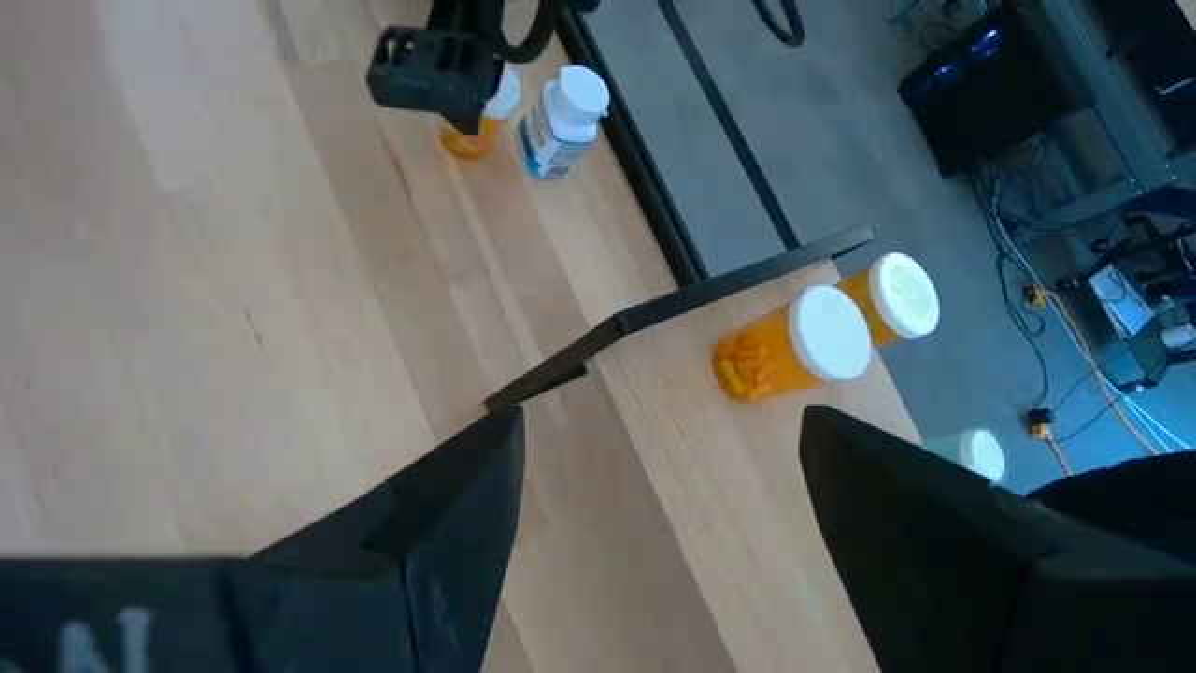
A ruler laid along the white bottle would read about 9.0 cm.
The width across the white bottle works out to 5.1 cm.
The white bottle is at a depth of 44.1 cm.
